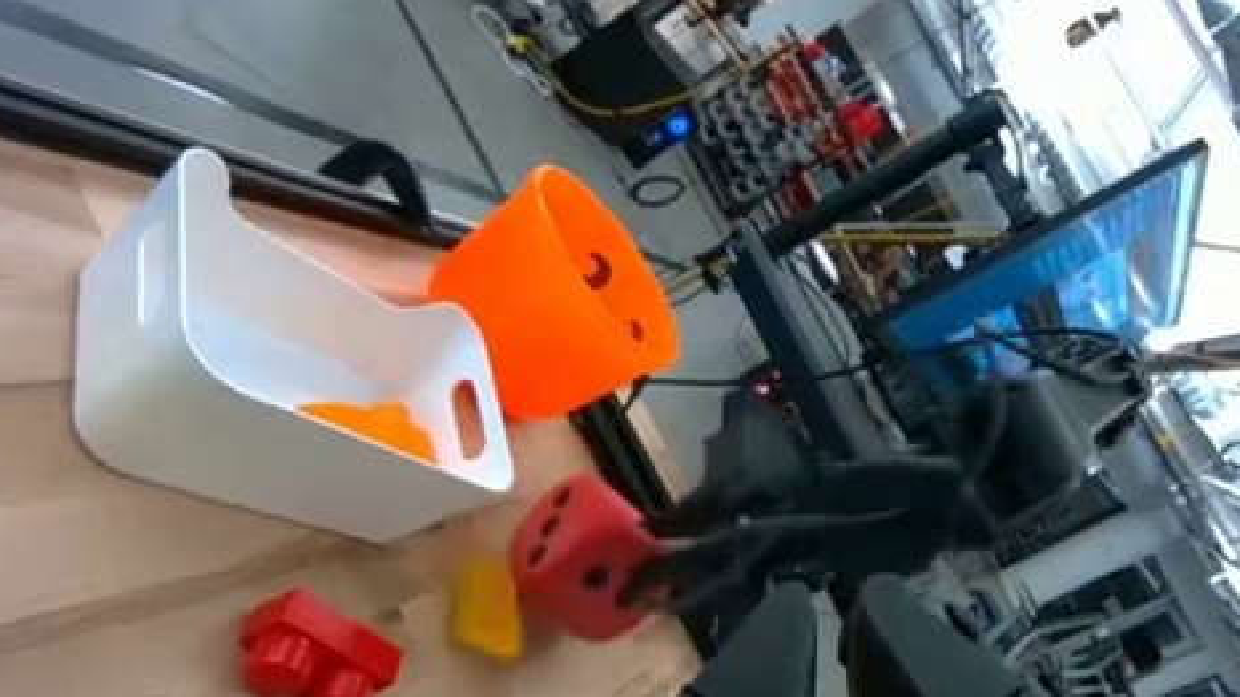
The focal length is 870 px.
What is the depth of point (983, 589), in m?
4.85
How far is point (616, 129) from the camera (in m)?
4.49
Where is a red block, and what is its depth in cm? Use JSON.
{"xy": [317, 658], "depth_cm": 38.2}
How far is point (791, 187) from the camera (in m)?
4.73
